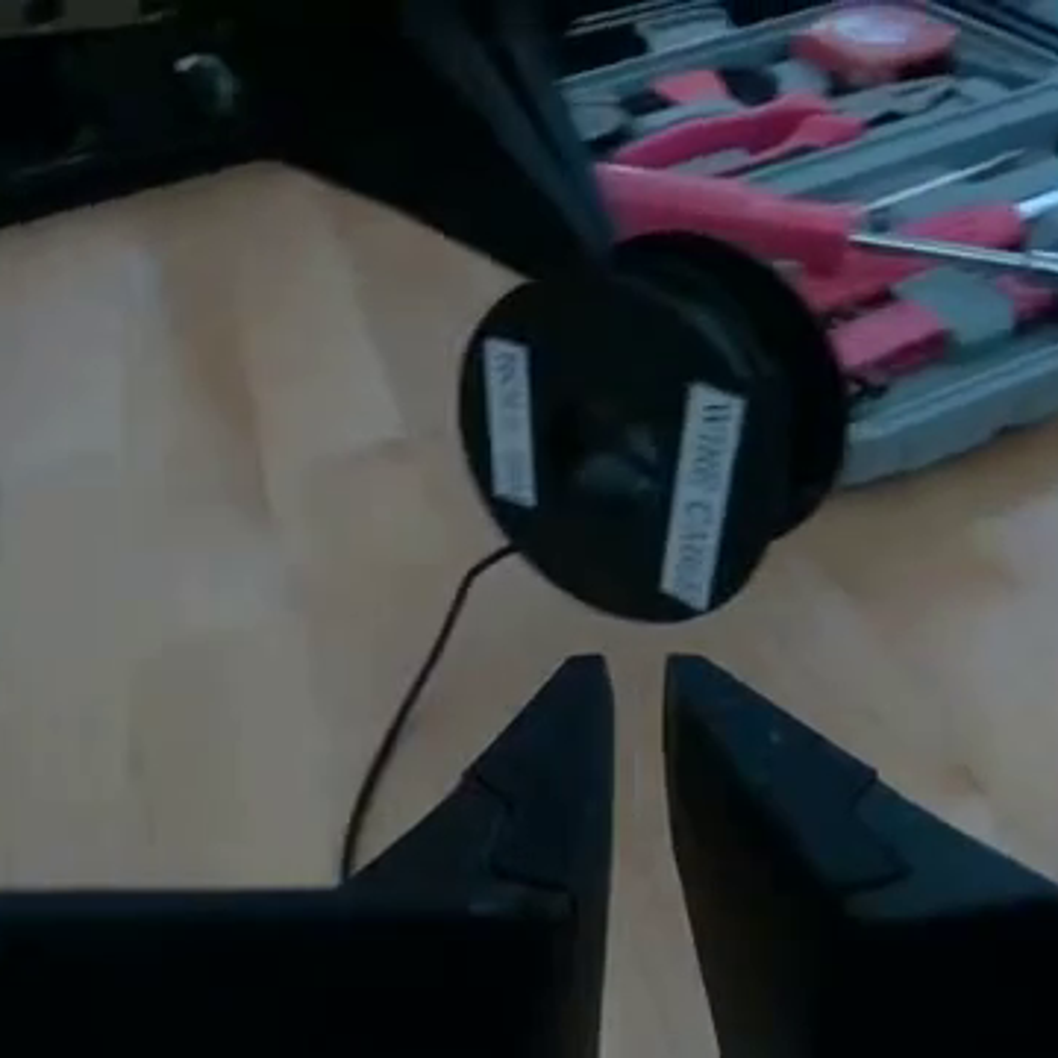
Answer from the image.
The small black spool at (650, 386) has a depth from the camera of 15.6 cm.
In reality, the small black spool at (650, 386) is 6.8 cm wide.
